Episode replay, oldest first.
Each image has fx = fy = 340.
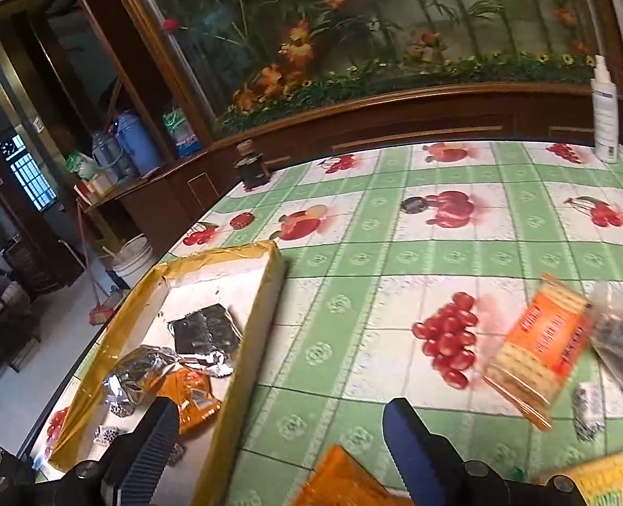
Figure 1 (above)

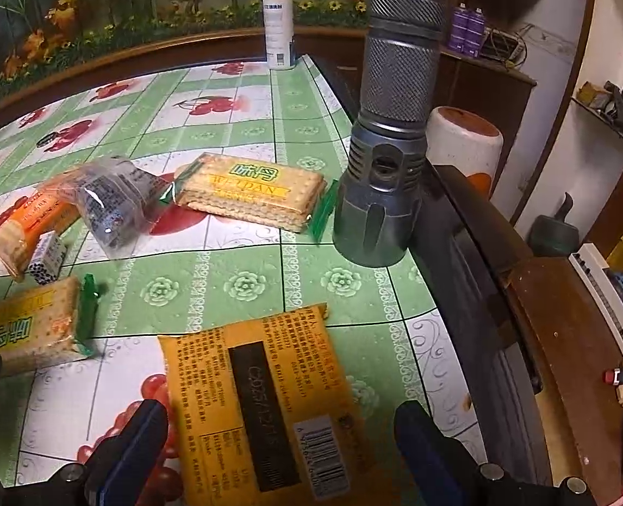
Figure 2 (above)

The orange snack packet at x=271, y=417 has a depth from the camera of 10.9 cm.
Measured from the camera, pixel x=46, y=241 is 17.0 cm away.
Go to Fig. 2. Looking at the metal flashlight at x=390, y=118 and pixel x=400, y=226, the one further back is pixel x=400, y=226.
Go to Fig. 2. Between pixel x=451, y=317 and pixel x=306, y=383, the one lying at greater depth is pixel x=451, y=317.
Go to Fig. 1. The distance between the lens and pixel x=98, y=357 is 29.8 cm.
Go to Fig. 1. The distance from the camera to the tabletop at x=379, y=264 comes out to 33.8 cm.
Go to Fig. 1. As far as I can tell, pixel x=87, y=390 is 26.7 cm from the camera.
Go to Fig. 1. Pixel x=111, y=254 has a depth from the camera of 195.5 cm.
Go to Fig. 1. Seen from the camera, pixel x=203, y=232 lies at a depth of 56.2 cm.
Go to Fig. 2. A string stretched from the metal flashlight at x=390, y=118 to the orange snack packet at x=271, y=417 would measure 13.0 cm.
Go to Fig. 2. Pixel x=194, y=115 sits 34.3 cm from the camera.
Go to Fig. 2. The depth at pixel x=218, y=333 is 13.3 cm.
